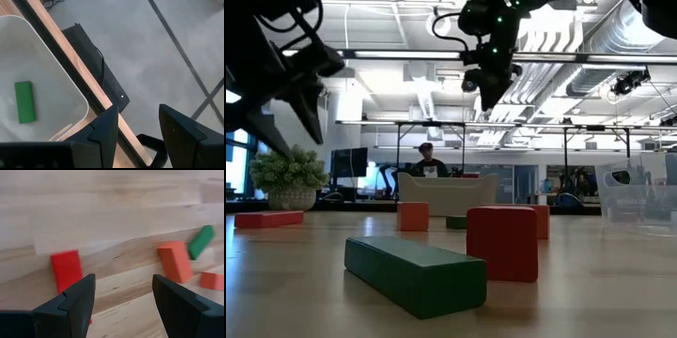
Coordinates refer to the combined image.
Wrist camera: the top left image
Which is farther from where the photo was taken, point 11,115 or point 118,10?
point 118,10

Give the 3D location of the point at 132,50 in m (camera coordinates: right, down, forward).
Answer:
(0.193, -0.309, 1.377)

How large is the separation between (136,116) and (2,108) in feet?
3.605

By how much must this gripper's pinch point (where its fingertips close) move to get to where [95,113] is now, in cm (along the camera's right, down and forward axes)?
(-5.7, 4.8, 23.8)

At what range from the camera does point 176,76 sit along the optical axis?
5.022 ft

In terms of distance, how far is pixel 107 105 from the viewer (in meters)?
0.345

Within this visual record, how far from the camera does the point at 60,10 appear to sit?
119.4cm

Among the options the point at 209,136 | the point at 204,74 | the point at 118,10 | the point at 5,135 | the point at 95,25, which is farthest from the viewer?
the point at 204,74

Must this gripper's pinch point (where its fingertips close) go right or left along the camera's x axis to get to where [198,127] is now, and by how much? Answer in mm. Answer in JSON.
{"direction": "right", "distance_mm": 19}

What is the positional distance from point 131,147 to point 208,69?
1802mm

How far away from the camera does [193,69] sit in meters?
1.632

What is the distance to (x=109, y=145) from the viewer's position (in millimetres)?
77

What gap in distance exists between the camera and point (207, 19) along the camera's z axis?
6.075 ft

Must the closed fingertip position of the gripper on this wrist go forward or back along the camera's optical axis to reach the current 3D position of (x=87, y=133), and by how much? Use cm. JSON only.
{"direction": "back", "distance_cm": 4.1}

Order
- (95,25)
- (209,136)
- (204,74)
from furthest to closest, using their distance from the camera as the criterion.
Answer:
1. (204,74)
2. (95,25)
3. (209,136)

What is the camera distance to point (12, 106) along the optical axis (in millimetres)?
294

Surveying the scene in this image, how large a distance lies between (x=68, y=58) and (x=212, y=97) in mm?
1871

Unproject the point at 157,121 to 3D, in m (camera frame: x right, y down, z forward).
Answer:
(0.421, 0.350, 1.361)

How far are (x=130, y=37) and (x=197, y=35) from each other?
942 millimetres

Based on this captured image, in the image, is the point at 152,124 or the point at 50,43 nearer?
the point at 50,43

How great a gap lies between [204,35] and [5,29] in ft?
6.883

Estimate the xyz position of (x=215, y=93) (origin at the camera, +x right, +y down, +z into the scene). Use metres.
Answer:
(1.255, 0.116, 1.712)

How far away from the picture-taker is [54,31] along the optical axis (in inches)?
12.60

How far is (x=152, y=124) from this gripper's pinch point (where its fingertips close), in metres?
1.326

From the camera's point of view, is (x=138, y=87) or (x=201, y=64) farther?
(x=201, y=64)

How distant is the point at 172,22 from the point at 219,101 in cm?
109.6

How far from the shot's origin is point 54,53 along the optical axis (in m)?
0.323
